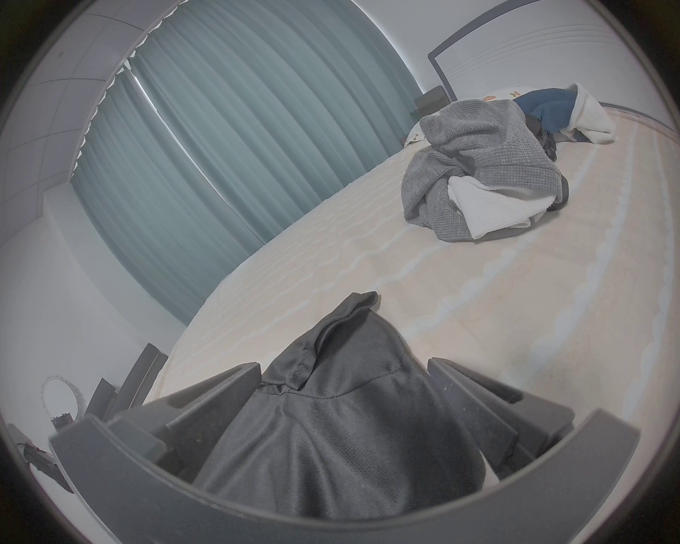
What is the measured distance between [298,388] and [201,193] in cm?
161.9

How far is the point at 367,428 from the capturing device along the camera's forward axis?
0.100m

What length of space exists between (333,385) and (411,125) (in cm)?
164.5

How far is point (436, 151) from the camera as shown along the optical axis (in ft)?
0.693

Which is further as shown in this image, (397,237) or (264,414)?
(397,237)

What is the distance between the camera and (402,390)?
0.359 ft

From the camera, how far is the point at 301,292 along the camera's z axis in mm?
314

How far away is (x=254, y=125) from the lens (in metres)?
0.979

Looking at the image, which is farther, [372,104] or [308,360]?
[372,104]

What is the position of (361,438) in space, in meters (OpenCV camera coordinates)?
(0.015, 0.110, 0.096)

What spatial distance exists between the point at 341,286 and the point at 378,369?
0.446 ft

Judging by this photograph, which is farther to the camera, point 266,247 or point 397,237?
point 266,247

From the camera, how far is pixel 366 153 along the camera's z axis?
1161 millimetres

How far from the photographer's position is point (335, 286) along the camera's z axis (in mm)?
262

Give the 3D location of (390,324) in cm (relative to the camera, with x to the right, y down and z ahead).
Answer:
(4.7, 4.7, 15.9)

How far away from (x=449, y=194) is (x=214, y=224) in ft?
5.355

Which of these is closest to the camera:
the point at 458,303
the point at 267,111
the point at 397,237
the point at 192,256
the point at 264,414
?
the point at 458,303

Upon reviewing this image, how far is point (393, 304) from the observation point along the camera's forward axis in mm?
175

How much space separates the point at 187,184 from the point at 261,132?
2.367ft

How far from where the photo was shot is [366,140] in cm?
111.4

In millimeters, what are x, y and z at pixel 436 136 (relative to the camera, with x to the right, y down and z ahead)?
(138, -192, 204)

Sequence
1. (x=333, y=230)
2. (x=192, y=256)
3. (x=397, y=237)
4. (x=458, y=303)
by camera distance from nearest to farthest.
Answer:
(x=458, y=303), (x=397, y=237), (x=333, y=230), (x=192, y=256)

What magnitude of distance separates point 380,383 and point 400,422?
0.114ft
